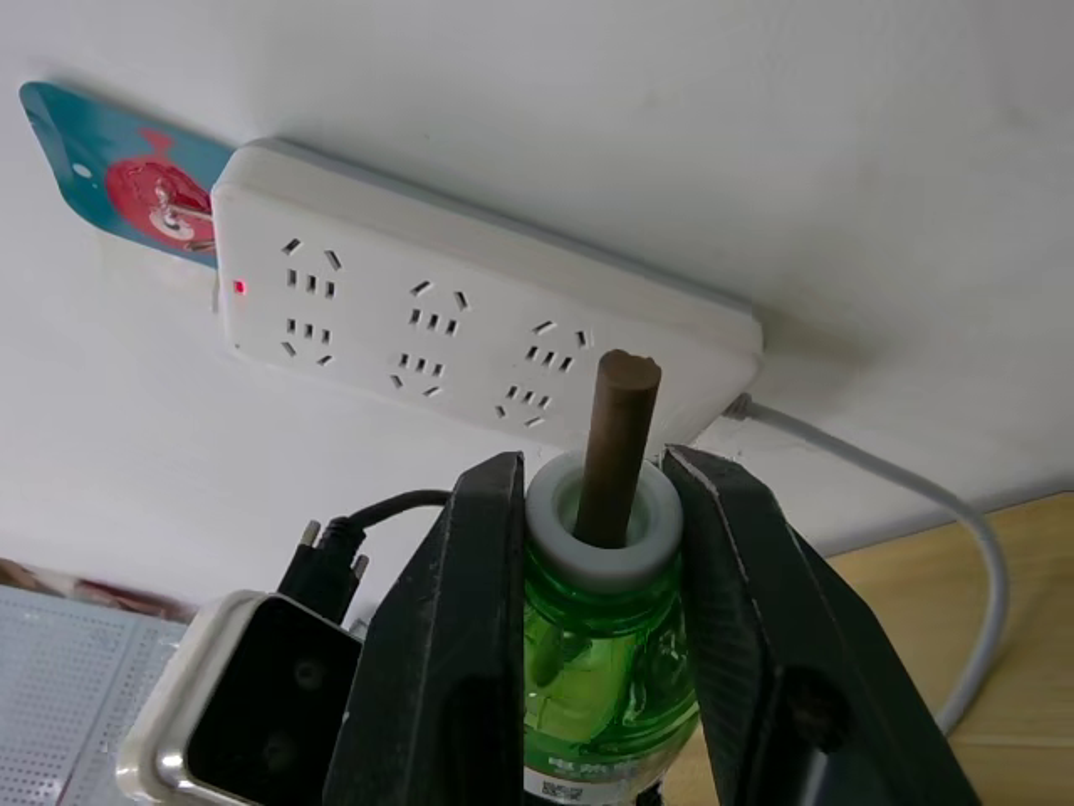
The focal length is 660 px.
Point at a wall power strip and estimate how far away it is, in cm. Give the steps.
Pixel: (489, 321)
Edges: (216, 234), (734, 400)
Size in pixels = √((734 − 216)² + (400 − 234)²) = 544 px
Real size ≈ 18.1 cm
Depth = focal length × real size / size in pixels = 660 × 18.1 / 544 = 22.0 cm
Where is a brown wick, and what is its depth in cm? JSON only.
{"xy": [613, 440], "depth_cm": 7.7}
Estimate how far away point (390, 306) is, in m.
0.22
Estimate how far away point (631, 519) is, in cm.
8.6
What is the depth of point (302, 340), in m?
0.24
